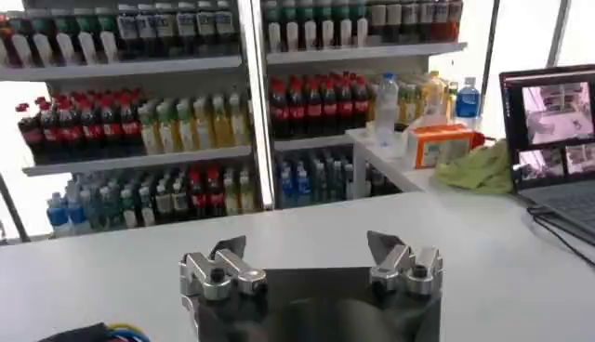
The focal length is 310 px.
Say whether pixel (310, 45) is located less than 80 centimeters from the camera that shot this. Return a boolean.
false
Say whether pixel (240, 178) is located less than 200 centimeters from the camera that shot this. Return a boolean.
true
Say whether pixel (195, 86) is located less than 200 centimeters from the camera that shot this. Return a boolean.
true
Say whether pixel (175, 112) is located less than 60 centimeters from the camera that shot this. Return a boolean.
false
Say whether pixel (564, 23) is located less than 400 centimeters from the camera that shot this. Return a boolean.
true
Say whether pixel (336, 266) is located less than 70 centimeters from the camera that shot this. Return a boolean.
true
